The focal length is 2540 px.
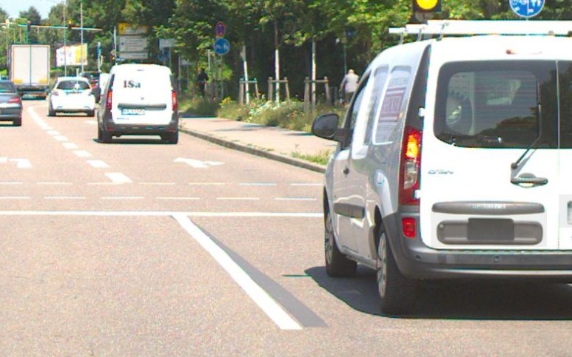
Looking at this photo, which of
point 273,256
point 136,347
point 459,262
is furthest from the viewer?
point 273,256

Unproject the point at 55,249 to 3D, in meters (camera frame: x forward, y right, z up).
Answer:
(22.23, -2.03, -0.62)

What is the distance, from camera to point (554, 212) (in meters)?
15.4

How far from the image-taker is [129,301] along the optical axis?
1715cm

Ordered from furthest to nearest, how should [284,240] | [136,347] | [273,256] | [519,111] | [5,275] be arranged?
[284,240] > [273,256] > [5,275] > [519,111] > [136,347]

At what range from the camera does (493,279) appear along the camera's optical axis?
50.2 ft

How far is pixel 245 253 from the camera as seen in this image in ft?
71.5

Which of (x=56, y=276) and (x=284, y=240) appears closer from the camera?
(x=56, y=276)

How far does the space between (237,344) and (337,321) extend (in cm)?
151

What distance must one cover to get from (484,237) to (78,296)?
3.20 m

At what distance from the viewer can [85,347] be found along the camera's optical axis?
14183mm

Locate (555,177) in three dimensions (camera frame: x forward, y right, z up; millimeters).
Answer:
(15392, 1619, 3)

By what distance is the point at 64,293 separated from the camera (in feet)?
58.0

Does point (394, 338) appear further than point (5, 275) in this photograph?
No

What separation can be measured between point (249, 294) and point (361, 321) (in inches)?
76.4

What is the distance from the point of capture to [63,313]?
1613 centimetres

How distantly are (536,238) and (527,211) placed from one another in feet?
0.73

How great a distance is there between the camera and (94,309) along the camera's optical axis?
54.1ft

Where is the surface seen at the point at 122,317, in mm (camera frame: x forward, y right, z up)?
(15910, -1024, -868)

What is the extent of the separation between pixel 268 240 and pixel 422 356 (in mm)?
9750

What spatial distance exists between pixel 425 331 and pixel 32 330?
7.71 ft

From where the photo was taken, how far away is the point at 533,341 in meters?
14.9

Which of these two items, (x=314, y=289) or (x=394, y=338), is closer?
(x=394, y=338)
